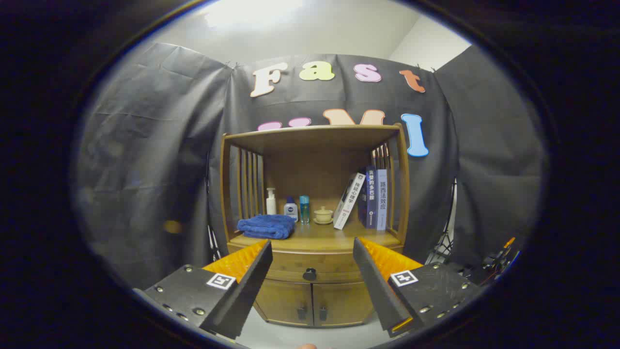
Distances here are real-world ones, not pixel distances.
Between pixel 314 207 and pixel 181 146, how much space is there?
783mm

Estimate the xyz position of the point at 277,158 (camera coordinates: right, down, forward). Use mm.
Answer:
(-180, -128, 772)

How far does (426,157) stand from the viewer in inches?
30.00

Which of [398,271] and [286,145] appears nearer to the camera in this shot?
[398,271]

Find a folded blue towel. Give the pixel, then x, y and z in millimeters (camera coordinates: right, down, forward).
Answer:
(266, 226), at (-150, 168, 476)

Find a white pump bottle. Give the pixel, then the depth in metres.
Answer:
(271,201), 0.699 metres

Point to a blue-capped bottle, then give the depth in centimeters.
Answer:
(304, 209), 67.1 centimeters

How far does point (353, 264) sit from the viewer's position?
0.377 m

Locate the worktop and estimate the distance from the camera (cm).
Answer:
(319, 239), 48.1 cm

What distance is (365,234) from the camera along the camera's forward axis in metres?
0.495

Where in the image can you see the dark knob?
[310,275]

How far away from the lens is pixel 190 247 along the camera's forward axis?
0.605 m

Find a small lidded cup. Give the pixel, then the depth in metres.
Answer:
(323, 215), 0.641 metres

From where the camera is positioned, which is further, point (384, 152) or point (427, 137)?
point (427, 137)

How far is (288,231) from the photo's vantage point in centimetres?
48.6

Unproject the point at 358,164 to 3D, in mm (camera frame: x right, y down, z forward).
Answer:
(218, -92, 744)

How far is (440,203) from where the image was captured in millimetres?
778

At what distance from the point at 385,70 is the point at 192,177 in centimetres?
145.4

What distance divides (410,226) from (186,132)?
140.3 cm

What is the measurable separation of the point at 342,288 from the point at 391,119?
0.944 metres

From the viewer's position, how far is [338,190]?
750 millimetres

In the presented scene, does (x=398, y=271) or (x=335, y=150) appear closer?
(x=398, y=271)

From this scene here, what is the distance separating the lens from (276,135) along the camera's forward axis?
1.509ft
